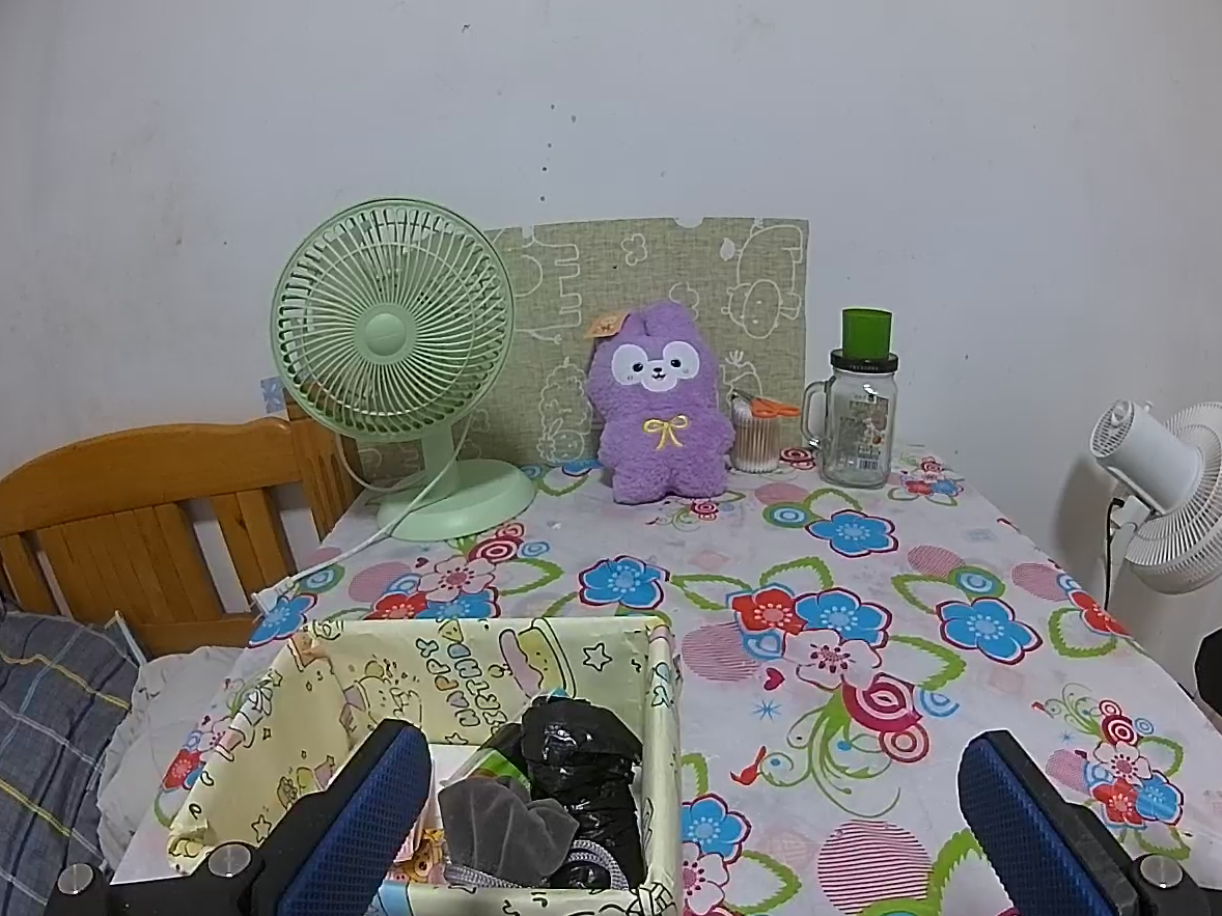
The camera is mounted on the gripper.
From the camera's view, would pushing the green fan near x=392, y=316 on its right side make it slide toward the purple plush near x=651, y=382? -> No
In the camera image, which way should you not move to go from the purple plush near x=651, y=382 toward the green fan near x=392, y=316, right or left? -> Right
